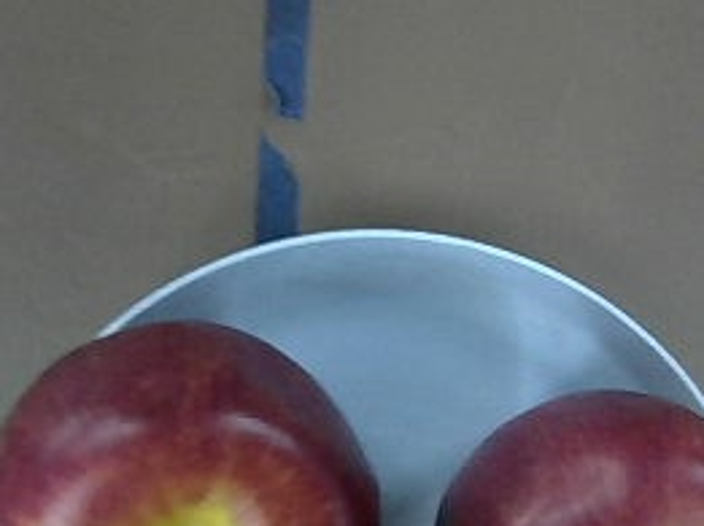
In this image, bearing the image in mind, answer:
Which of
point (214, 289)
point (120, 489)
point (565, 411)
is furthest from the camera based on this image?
point (214, 289)

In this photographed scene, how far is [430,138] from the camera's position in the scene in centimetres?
28.9

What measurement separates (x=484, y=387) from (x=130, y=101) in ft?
0.339

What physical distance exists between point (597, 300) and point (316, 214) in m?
0.066

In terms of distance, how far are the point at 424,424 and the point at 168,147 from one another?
3.41 inches

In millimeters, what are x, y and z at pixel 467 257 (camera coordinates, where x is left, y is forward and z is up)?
(-25, 274, 1)

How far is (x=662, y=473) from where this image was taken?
230mm

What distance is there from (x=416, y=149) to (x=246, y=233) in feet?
0.142

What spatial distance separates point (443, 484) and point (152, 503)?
94 millimetres

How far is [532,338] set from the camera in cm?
28.7

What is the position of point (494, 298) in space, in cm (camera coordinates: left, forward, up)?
(-3.2, 28.2, -0.8)

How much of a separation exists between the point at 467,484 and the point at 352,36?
10.4 centimetres

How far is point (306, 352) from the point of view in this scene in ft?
0.935

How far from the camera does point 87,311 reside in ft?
0.940

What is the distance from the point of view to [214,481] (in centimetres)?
21.8

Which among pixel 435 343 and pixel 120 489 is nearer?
pixel 120 489

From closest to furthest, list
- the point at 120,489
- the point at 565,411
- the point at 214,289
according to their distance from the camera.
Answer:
the point at 120,489 < the point at 565,411 < the point at 214,289

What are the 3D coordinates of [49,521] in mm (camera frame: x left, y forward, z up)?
(53, 216, -45)

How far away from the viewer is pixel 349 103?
0.287 metres

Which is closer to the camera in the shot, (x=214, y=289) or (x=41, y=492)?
(x=41, y=492)

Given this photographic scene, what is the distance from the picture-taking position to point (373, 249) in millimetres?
275

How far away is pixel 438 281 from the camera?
28.0 cm
